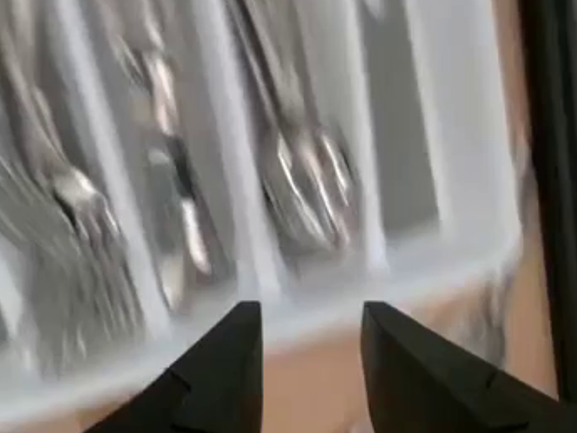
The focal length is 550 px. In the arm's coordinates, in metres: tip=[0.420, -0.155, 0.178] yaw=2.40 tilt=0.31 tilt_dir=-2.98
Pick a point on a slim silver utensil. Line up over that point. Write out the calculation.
Slim silver utensil: at (306, 172)
Where the gripper would land: (221, 235)
Gap right in the picture ≈ 0.038 m
Gap up in the picture ≈ 0.032 m
Picture right, in the arm's axes = (cos(yaw), sin(yaw)) = (cos(2.40), sin(2.40)) = (-0.737, 0.675)
Picture up, in the arm's axes = (-sin(yaw), cos(yaw)) = (-0.675, -0.737)
Move = gap right × picture right + gap up × picture up = 0.038 × (-0.737, 0.675) + 0.032 × (-0.675, -0.737) = (-0.050, 0.002) m
New position = tip + move = (0.420, -0.155) + (-0.050, 0.002) = (0.370, -0.153) m
Distance to move = √((-0.050)² + 0.002²) = 0.050 m
Already lined up (within 0.02 m)? 0.050 ≥ 0.02, so no
